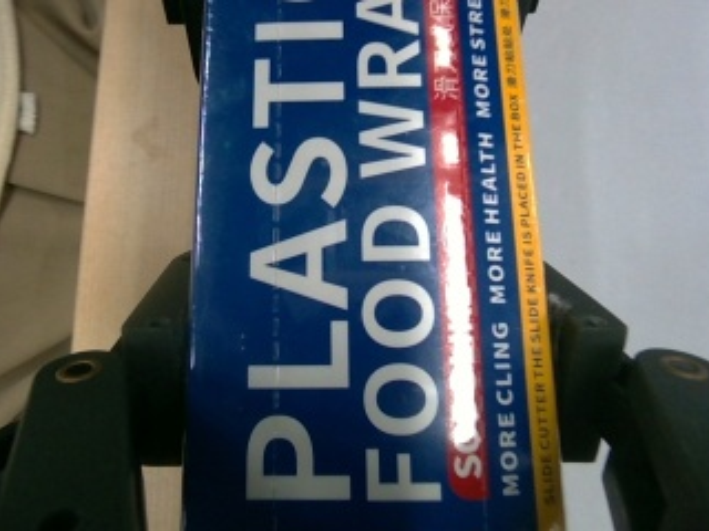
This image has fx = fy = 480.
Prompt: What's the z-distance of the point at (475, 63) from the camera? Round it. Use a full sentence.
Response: The camera sees the point at (475, 63) at a depth of 8 centimetres.

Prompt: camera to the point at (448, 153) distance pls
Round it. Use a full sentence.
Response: The point at (448, 153) sits 8 centimetres from the camera.

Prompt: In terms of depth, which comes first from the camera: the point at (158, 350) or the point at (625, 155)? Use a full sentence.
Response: Weighing the point at (158, 350) against the point at (625, 155) for camera distance, the nearer is the point at (158, 350).

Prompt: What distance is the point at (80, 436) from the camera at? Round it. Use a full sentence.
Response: From the viewpoint of this photo, the point at (80, 436) is 5 centimetres away.

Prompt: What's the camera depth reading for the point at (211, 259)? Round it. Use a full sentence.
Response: The depth of the point at (211, 259) is 7 centimetres.

